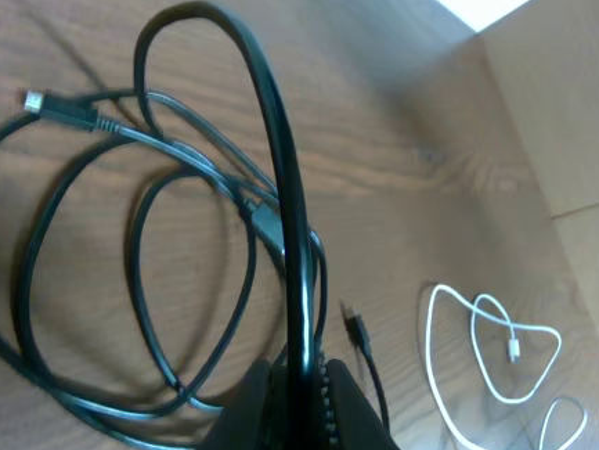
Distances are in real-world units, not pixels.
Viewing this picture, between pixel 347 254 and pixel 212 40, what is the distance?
16.9cm

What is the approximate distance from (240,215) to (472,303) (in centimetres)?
29.8

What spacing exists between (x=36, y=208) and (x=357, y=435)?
0.161 meters

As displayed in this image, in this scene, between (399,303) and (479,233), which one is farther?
(479,233)

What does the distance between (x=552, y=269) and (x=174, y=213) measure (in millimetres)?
704

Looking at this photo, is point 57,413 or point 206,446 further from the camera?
point 57,413

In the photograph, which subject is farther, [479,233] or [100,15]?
[479,233]

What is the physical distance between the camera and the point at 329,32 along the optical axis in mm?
416

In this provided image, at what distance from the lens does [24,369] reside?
0.497 feet

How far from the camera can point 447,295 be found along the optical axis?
417mm

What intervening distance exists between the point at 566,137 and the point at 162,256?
86.4 centimetres

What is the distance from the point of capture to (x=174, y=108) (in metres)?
0.242

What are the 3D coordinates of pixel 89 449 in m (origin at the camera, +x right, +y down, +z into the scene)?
(-0.076, 0.081, 0.161)

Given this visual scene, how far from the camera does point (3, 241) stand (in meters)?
0.163

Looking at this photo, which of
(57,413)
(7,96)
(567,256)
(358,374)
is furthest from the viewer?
(567,256)

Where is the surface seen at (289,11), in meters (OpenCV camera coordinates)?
(-0.008, -0.177, 0.374)

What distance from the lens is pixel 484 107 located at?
0.757 metres

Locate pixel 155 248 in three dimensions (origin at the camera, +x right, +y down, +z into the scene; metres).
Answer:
(-0.067, 0.011, 0.208)

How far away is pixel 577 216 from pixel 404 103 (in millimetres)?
540

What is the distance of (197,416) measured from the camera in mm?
195

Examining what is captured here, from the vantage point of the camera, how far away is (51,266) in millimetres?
172

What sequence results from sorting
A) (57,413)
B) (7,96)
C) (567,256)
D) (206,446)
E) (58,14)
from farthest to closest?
(567,256), (58,14), (7,96), (57,413), (206,446)

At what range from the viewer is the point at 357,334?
0.960 ft
